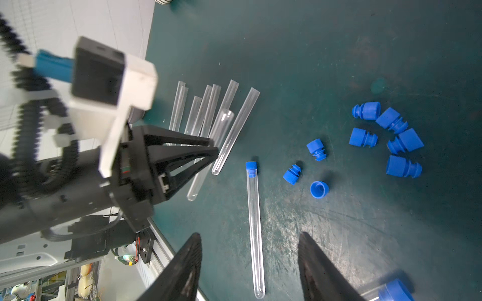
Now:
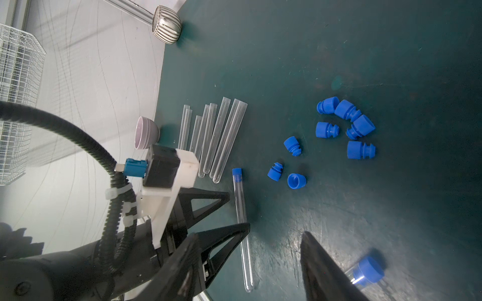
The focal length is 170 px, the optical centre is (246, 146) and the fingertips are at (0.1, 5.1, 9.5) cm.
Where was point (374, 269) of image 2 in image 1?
[405, 294]
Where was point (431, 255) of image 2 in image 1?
[470, 288]
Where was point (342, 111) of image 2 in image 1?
[386, 121]
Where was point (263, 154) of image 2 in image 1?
[278, 153]
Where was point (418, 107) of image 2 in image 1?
[480, 129]
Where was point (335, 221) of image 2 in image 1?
[359, 236]
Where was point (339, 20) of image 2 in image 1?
[389, 11]
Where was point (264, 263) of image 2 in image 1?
[269, 267]
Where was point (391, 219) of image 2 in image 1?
[428, 244]
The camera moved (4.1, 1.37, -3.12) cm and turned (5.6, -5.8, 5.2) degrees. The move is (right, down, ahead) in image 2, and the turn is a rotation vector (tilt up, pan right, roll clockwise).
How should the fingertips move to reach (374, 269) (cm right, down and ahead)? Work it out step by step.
Match in image 1: (405, 294)
Lens distortion: small
Without the rotation = (405, 294) rotated by (-5.6, 5.8, -5.2) degrees = (478, 328)
Shift in x = 478 - 374 = 104 px
Pixels from centre = 478 - 246 = 232 px
Depth = (focal length × move right - pixels from centre × move ahead) / shift = (170 × 4.1 - 232 × (-3.12)) / 104 = (697 - (-723.84)) / 104 = 1420.84 / 104 = 13.7 cm
Right of the camera ≈ 10.4 cm
Down from the camera ≈ 9.3 cm
Offset = (right, down, depth) - fingertips = (10.4, 9.3, 13.7) - (0.1, 5.1, 9.5) = (10.3, 4.2, 4.2) cm
Between the fingers? no
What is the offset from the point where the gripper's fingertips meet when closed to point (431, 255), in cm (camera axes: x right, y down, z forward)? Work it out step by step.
Match in image 1: (470, 288)
Lens distortion: small
Without the rotation = (470, 288) rotated by (-5.6, 5.8, -5.2) degrees = (570, 320)
Shift in x = 570 - 431 = 139 px
Pixels from centre = 570 - 246 = 324 px
Depth = (focal length × move right - pixels from centre × move ahead) / shift = (170 × 4.1 - 324 × (-3.12)) / 139 = (697 - (-1010.88)) / 139 = 1707.88 / 139 = 12.3 cm
Right of the camera ≈ 13.5 cm
Down from the camera ≈ 7.4 cm
Offset = (right, down, depth) - fingertips = (13.5, 7.4, 12.3) - (0.1, 5.1, 9.5) = (13.4, 2.3, 2.8) cm
Between the fingers? no
